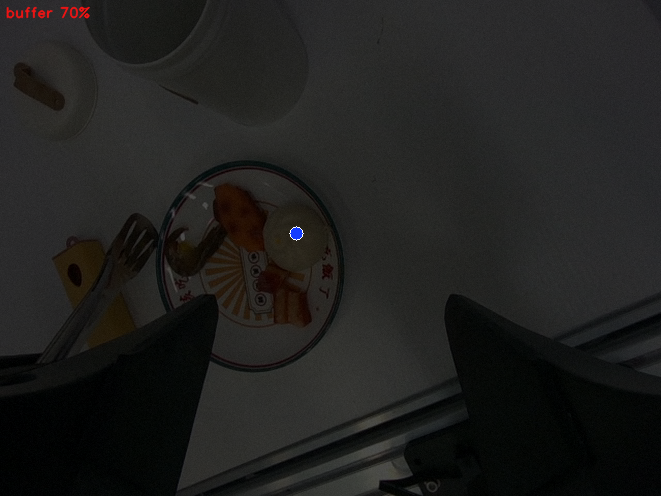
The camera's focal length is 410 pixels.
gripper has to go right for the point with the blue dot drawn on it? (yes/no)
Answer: no
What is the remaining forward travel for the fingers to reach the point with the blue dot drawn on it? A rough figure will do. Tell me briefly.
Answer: Something like 0.15 metres.
